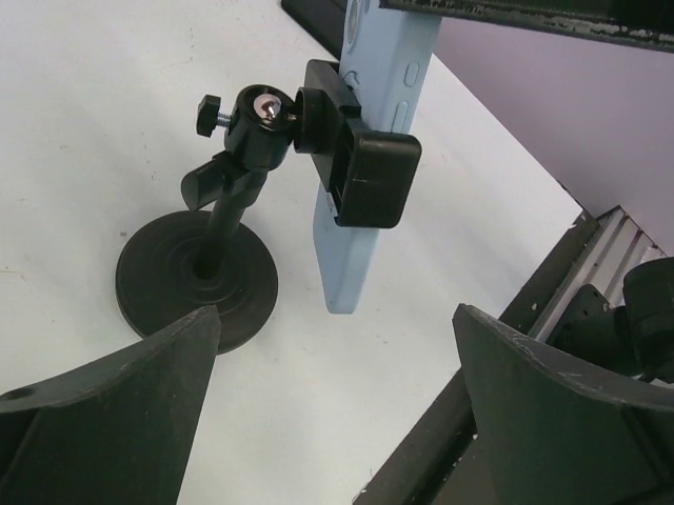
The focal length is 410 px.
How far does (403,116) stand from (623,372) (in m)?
0.365

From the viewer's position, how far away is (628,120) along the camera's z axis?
1.845ft

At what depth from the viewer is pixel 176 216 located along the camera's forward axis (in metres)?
0.307

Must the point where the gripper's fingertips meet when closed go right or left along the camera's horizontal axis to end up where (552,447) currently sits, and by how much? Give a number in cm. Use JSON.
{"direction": "right", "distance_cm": 4.3}

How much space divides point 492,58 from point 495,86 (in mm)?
43

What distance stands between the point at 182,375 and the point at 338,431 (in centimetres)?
20.4

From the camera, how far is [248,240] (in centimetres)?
32.3

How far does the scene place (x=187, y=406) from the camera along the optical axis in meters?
0.118

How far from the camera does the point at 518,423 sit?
0.308ft

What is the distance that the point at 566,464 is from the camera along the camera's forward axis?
7.4 centimetres

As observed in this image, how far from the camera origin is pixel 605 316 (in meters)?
0.388

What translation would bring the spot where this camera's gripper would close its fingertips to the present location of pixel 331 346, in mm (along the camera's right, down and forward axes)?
(-6, 53, 172)

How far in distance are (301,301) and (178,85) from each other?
23.7cm

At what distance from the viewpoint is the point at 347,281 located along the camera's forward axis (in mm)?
173

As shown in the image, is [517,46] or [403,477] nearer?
[403,477]

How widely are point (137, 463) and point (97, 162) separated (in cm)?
29.1

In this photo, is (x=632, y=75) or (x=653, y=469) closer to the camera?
(x=653, y=469)

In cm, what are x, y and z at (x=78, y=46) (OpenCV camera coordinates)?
(-23.1, -18.5, 35.9)

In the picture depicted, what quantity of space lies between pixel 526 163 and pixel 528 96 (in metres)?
0.136

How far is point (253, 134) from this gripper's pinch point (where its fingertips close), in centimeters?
7.3

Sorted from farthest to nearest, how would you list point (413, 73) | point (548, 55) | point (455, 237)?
point (548, 55) → point (455, 237) → point (413, 73)

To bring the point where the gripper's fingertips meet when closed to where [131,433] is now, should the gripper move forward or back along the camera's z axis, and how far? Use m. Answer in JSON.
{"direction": "back", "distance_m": 0.062}

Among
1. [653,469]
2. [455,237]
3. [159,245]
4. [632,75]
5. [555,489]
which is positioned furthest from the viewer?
[632,75]

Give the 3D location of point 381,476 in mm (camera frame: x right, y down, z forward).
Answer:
(29, 155, 287)

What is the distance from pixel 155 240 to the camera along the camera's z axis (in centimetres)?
29.0

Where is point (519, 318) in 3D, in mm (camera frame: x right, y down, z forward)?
(186, 65, 425)
